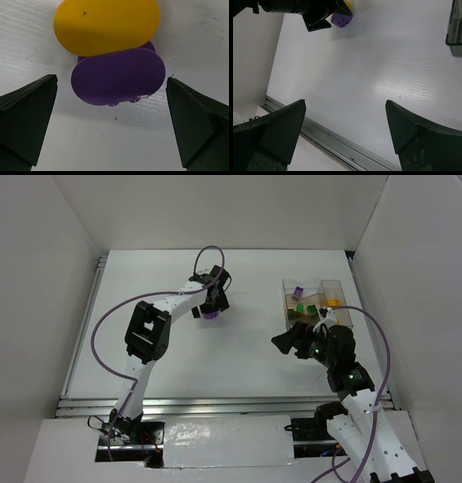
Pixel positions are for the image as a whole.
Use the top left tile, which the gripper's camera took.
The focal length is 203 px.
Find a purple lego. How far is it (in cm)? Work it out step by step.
Pixel: (118, 76)
Edge pixels: (71, 87), (164, 67)
Apparent size = √((164 - 71)² + (87 - 67)²) = 95 px
True size ≈ 6.4 cm
Depth = focal length · true size / apparent size = 203 · 6.4 / 95 = 13.7 cm
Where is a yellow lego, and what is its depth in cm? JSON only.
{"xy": [106, 18], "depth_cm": 11.9}
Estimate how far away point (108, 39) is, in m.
0.12
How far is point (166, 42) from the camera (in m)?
0.16
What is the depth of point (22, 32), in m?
0.15
